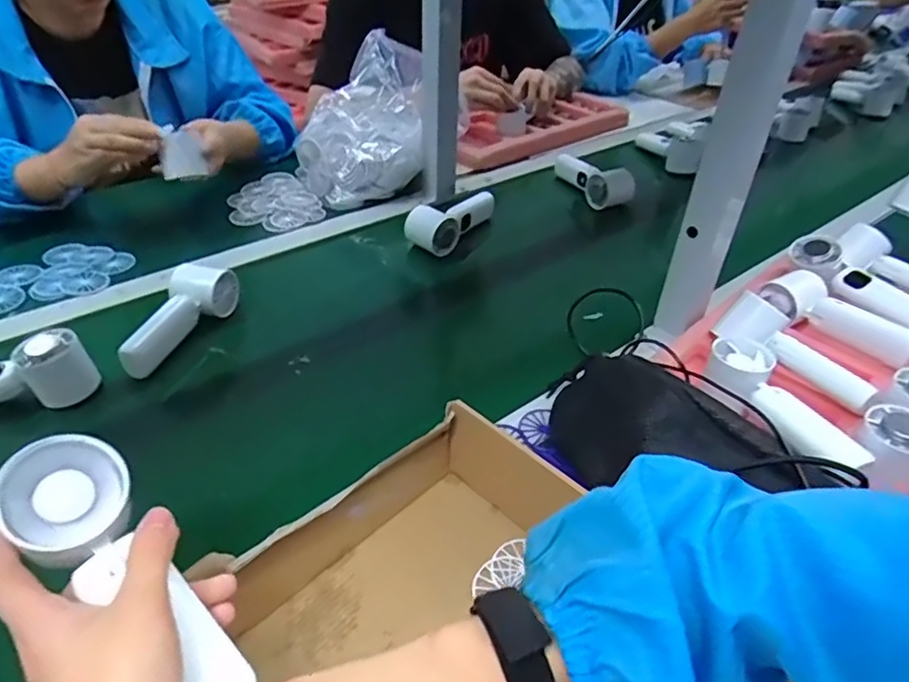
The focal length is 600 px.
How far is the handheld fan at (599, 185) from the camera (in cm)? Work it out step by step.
Endpoints: (554, 171), (635, 190)
Actual size ≈ 13.0 cm
Apparent size = √((635 - 554)² + (190 - 171)²) = 83 px
Distance from the camera = focal length × actual size / apparent size = 600 × 13.0 / 83 = 94.0 cm
